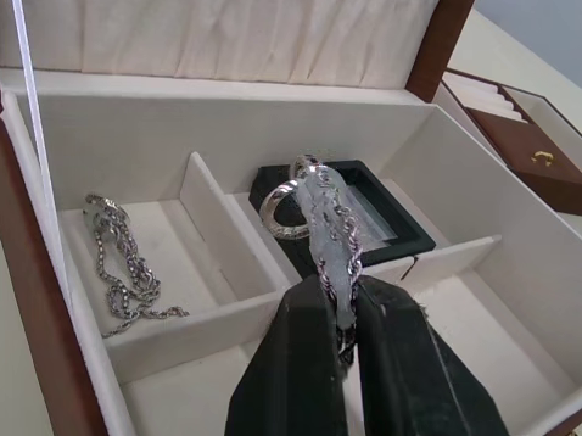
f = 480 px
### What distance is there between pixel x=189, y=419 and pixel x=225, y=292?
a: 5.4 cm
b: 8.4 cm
a

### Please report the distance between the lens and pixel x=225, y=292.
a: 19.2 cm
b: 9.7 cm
a

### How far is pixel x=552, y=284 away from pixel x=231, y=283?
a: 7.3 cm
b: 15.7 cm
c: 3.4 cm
b

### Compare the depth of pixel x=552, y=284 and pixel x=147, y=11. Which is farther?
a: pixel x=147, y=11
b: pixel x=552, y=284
b

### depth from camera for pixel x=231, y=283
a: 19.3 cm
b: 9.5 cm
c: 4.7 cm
a

